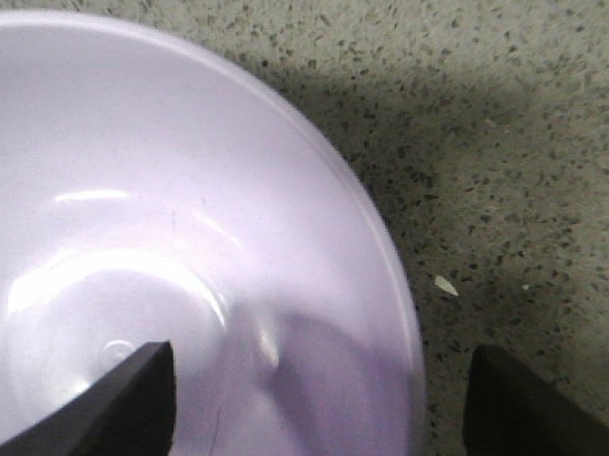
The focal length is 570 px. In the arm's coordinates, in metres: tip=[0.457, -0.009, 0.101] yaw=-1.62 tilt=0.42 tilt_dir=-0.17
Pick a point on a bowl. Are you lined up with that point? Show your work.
Bowl: at (132, 216)
Going straight down, the gripper lands at: (321, 373)
Error right in the image ≈ -0.049 m
Error up in the image ≈ 0.038 m
Image right, in the arm's axes = (cos(yaw), sin(yaw)) = (cos(-1.62), sin(-1.62)) = (-0.049, -0.999)
Image up, in the arm's axes = (-sin(yaw), cos(yaw)) = (0.999, -0.049)
Move = error right · image right + error up · image up = -0.049 · (-0.049, -0.999) + 0.038 · (0.999, -0.049) = (0.040, 0.047) m
Target = tip + move = (0.457, -0.009) + (0.040, 0.047) = (0.497, 0.038) m
Length of the move = √(0.040² + 0.047²) = 0.062 m
Lined up (within 0.02 m)? 0.062 ≥ 0.02, so no
